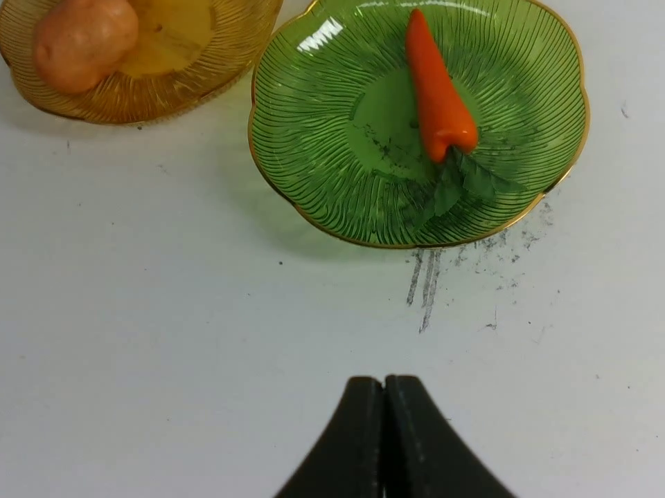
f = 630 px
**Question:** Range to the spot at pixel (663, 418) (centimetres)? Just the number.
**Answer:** 39.4

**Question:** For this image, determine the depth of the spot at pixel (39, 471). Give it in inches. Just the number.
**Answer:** 17.4

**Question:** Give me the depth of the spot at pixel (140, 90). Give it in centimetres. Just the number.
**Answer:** 54.5

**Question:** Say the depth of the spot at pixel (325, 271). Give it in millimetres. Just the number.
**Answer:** 466

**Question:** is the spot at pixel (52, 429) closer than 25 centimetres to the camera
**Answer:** no

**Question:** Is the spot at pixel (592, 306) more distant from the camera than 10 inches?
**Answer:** yes

